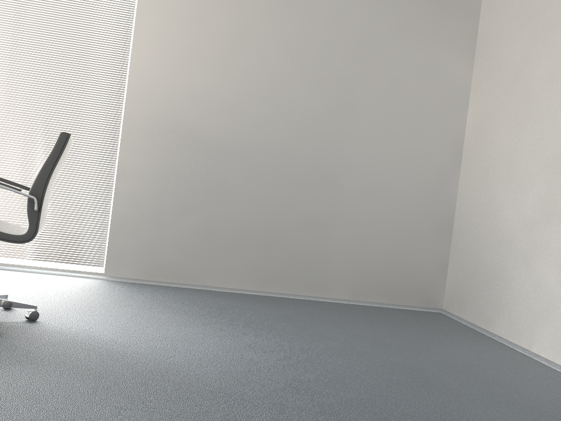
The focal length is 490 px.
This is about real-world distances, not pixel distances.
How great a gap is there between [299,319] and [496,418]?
1.65 meters

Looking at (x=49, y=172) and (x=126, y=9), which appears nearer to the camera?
(x=49, y=172)

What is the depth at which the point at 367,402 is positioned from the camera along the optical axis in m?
2.12

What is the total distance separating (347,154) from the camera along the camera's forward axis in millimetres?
4425

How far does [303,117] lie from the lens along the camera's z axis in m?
4.36

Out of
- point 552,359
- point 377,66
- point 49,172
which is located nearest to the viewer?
point 49,172

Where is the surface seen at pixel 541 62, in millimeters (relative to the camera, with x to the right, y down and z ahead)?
(1930, -1098, 3600)

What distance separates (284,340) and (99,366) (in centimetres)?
115

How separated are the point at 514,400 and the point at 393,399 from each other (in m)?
0.67

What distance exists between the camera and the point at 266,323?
330cm

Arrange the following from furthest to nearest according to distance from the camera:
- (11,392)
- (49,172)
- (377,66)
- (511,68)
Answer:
(377,66) > (511,68) > (49,172) > (11,392)

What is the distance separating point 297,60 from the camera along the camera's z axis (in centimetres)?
434

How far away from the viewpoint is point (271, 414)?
1.87 m

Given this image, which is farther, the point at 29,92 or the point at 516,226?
the point at 29,92

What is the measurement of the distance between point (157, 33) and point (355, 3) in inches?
70.5

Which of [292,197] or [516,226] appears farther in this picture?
[292,197]

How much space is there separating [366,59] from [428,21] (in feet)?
2.31

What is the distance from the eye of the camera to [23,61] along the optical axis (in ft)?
13.4

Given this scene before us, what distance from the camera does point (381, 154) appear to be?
447 cm

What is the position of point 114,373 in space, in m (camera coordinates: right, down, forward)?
(-0.72, 0.70, 2.09)

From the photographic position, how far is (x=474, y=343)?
348 cm

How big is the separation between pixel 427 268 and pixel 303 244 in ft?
3.98

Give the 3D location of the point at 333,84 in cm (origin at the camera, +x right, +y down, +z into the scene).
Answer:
(48, -114, 439)
